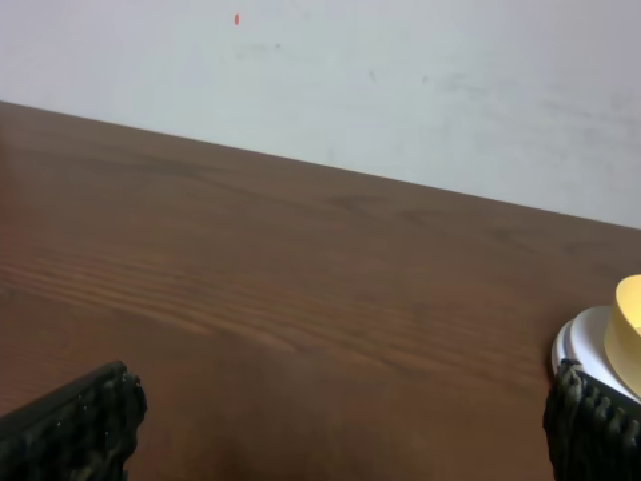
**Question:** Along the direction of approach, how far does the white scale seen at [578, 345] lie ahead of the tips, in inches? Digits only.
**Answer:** 7

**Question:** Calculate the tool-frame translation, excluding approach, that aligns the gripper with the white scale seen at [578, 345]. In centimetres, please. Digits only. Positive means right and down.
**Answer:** +17, +13

